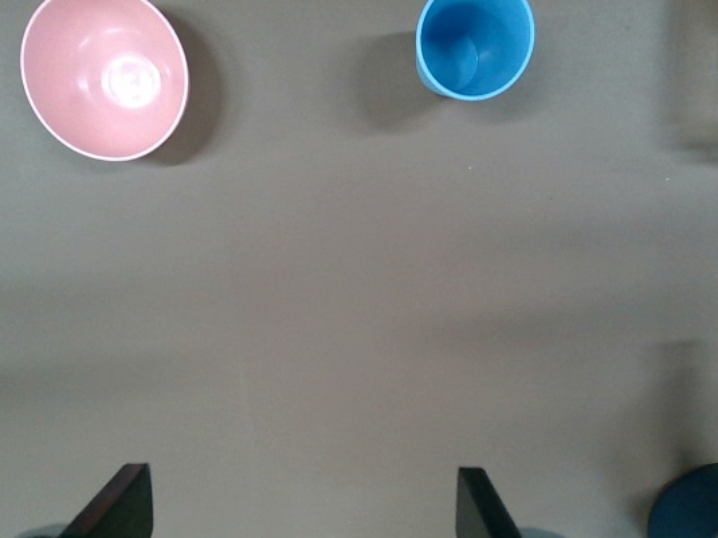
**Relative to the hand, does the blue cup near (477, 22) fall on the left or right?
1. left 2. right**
2. right

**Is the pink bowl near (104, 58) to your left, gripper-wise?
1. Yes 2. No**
1. Yes

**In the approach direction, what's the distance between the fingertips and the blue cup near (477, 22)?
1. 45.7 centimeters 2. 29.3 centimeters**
2. 29.3 centimeters

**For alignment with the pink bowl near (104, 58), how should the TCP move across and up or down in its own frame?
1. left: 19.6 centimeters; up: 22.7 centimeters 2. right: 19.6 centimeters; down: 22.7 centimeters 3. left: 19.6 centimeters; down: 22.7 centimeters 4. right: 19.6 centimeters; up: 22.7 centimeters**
1. left: 19.6 centimeters; up: 22.7 centimeters

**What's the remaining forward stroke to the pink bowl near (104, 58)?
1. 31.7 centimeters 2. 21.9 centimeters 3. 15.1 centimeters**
1. 31.7 centimeters

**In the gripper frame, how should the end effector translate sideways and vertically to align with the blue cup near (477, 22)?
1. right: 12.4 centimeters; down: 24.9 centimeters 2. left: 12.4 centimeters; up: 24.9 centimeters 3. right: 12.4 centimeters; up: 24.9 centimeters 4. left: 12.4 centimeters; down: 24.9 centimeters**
3. right: 12.4 centimeters; up: 24.9 centimeters

